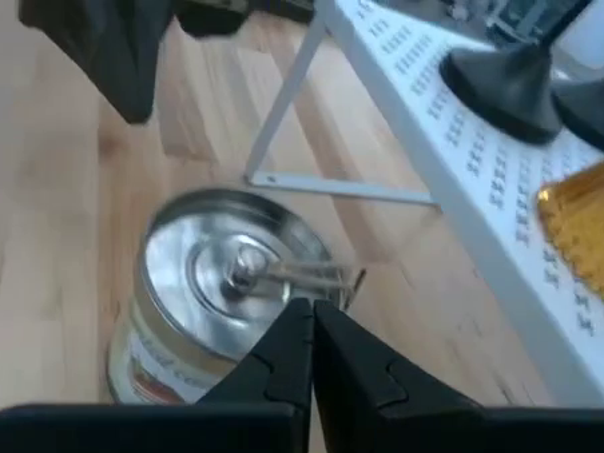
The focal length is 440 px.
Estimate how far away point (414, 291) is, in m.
0.315
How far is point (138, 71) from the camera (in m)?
0.186
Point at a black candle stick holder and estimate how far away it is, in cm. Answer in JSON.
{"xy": [497, 80], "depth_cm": 20.4}
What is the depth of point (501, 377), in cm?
29.5
